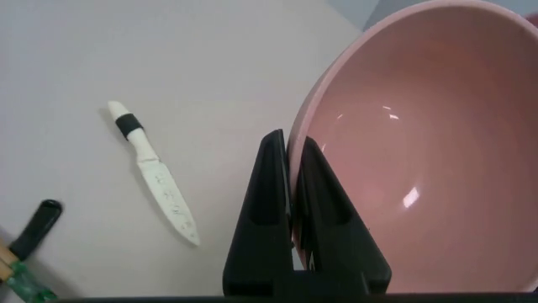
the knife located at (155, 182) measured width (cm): 2.6
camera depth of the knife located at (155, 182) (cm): 29.8
